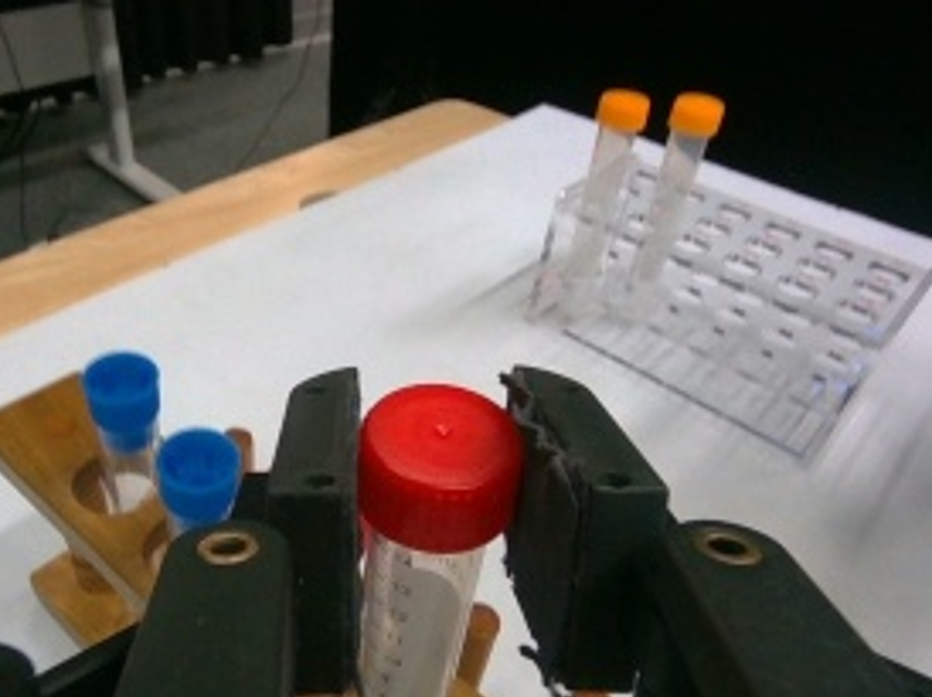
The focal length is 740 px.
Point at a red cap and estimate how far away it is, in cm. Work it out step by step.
Location: (440, 450)
Opposite edges: (424, 550), (451, 389)
Size in pixels = sqrt((451 - 424)^2 + (550 - 389)^2) = 163 px
Physical size: about 1.9 cm
Depth = focal length * physical size / size in pixels = 740 * 1.9 / 163 = 8.6 cm
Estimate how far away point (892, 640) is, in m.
0.27
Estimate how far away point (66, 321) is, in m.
0.38
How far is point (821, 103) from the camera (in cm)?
89.1
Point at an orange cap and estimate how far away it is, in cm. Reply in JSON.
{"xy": [695, 113], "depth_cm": 32.3}
